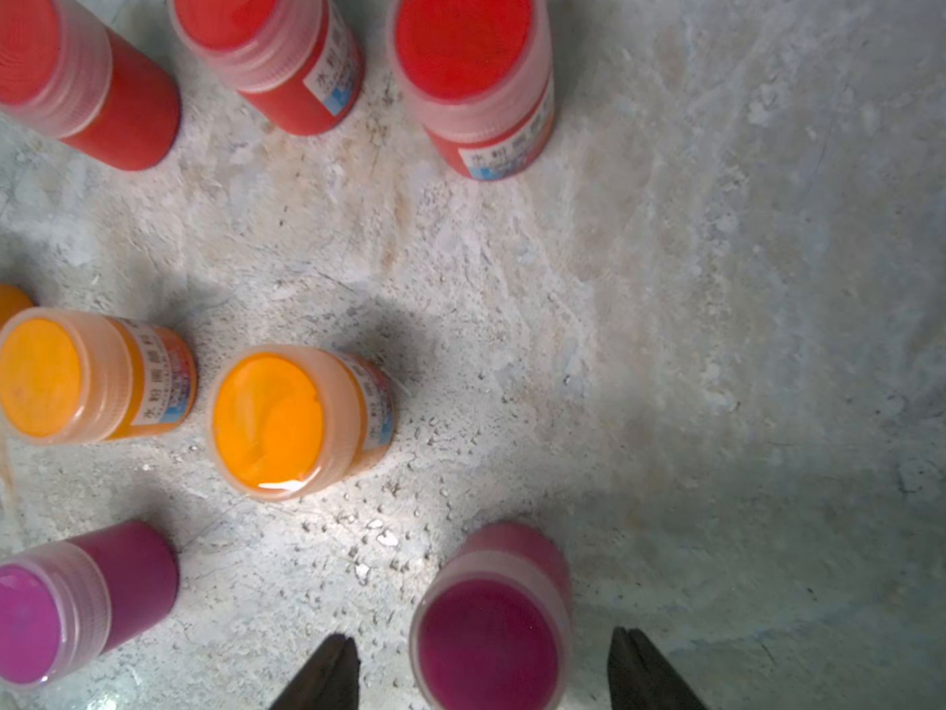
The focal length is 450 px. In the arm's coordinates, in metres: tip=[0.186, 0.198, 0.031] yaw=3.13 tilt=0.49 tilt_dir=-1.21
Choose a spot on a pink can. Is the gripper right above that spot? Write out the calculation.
Pink can: at (487, 655)
Where the gripper would land: (476, 656)
Offset right in the picture: about 0.004 m
Offset up in the picture: about 0.005 m
Picture right, in the arm's axes = (cos(yaw), sin(yaw)) = (cos(3.13), sin(3.13)) = (-1.000, 0.012)
Picture up, in the arm's axes = (-sin(yaw), cos(yaw)) = (-0.012, -1.000)
Move = offset right * picture right + offset up * picture up = 0.004 * (-1.000, 0.012) + 0.005 * (-0.012, -1.000) = (-0.004, -0.005) m
Goal = tip + move = (0.186, 0.198) + (-0.004, -0.005) = (0.182, 0.193) m
Distance to move = sqrt((-0.004)^2 + (-0.005)^2) = 0.006 m
Lined up (within 0.02 m)? 0.006 < 0.02, so yes
